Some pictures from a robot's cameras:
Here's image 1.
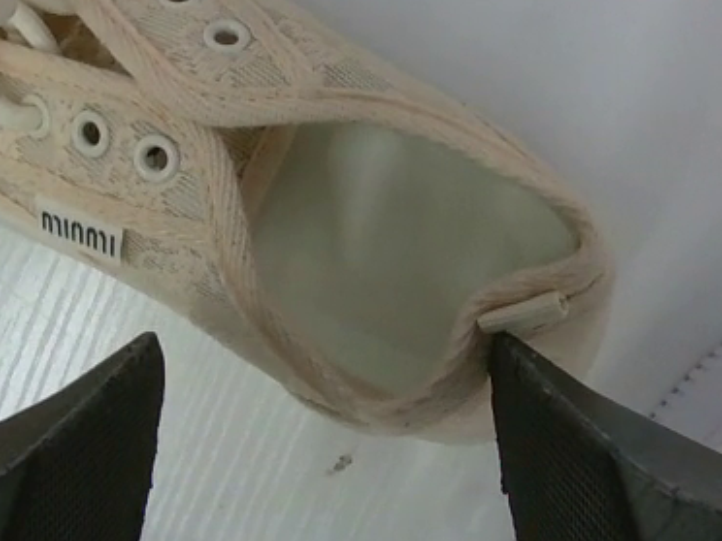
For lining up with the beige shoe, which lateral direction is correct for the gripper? left
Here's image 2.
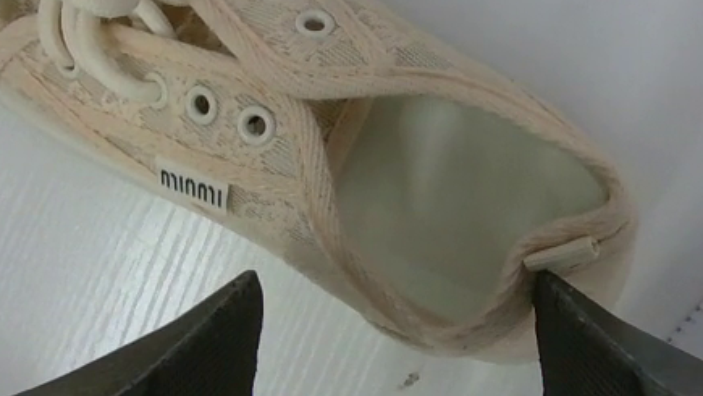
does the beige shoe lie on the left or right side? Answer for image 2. left
